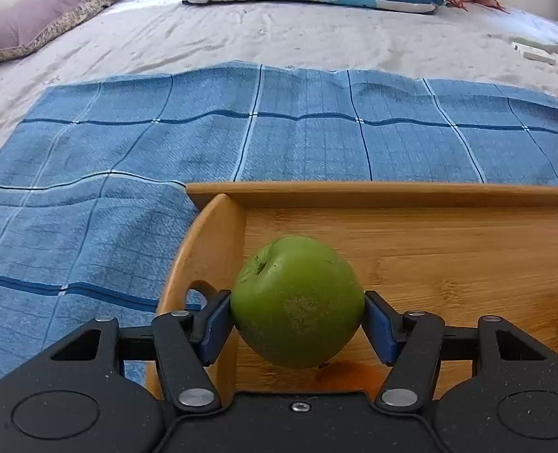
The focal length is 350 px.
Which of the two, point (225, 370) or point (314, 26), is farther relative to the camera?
point (314, 26)

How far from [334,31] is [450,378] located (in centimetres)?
59.8

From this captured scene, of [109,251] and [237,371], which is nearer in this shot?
[237,371]

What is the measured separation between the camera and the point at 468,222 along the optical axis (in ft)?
0.767

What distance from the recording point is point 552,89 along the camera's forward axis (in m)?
0.443

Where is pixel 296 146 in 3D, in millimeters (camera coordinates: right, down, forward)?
(15, -71, 301)

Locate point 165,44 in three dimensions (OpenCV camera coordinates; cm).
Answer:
(-21.7, -33.5, 55.7)

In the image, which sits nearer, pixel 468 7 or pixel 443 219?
pixel 443 219

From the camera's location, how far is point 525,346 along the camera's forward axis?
0.235 feet

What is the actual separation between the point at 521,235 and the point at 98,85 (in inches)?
19.70

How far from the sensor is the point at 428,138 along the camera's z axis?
1.021 ft

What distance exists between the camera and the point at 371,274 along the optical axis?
0.691 feet

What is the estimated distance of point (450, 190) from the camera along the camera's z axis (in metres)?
0.237

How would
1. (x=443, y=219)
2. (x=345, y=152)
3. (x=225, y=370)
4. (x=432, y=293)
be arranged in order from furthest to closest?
(x=345, y=152), (x=443, y=219), (x=432, y=293), (x=225, y=370)

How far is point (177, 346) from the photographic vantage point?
84 mm

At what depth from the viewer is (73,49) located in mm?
595

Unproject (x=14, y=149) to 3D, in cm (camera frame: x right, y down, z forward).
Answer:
(-30.7, -8.4, 30.6)

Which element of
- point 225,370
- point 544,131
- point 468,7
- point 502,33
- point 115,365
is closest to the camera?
point 115,365

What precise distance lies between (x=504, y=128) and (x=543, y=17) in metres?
1.372

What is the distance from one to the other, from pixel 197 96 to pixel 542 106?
0.451 m

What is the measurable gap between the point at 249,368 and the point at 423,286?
0.117 metres

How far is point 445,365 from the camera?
0.549 ft

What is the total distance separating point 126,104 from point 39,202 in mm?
158
